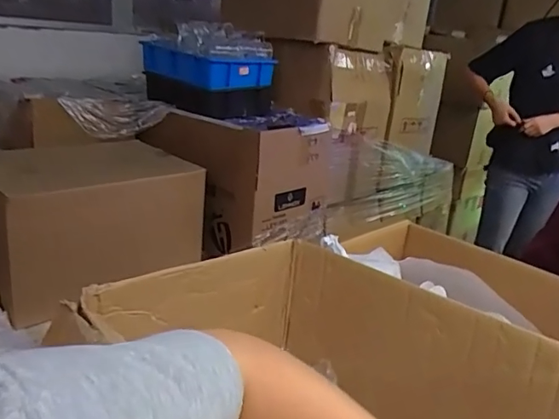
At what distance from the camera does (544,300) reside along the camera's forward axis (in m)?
1.034

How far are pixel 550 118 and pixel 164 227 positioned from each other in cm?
143.6

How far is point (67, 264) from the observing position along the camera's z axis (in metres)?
1.157

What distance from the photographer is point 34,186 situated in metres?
1.367

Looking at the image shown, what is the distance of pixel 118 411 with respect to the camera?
25.3cm

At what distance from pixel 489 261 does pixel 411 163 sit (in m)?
0.958

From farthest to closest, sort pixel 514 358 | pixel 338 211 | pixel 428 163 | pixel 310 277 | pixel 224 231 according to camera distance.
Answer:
pixel 428 163, pixel 338 211, pixel 224 231, pixel 310 277, pixel 514 358

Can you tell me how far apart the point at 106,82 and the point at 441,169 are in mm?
1509

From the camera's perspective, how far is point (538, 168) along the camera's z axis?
187.2cm

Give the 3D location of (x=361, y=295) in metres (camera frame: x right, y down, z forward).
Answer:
(0.123, 0.128, 0.739)

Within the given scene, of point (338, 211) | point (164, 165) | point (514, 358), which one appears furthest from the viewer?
point (338, 211)

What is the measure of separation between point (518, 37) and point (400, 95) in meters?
0.455

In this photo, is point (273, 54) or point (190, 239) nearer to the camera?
point (190, 239)

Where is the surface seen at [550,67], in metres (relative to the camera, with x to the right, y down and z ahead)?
(0.948, -0.497, 1.720)

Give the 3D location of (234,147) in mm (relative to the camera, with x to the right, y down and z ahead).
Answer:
(-126, -175, 1406)

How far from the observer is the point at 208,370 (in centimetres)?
35.4

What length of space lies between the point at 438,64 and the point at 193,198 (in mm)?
1307

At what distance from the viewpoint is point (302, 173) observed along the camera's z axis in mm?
1473

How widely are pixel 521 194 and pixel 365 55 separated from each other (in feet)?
2.689

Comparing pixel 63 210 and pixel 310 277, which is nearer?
pixel 310 277

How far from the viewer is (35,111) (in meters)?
1.451

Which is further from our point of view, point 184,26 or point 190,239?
point 184,26

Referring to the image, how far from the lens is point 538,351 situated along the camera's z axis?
0.572 m
